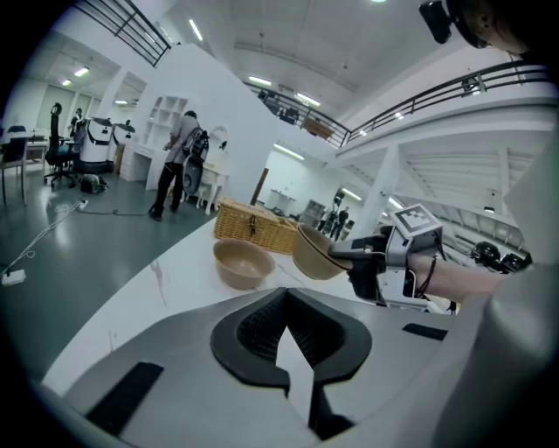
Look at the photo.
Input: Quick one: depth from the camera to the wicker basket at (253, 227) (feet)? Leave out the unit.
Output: 1.1
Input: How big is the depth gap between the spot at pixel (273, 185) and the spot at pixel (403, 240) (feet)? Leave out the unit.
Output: 16.3
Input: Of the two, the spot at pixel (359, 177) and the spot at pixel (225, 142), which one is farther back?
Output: spot at pixel (359, 177)
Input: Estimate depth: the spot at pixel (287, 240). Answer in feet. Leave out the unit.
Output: 1.3
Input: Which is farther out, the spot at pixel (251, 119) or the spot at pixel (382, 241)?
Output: spot at pixel (251, 119)
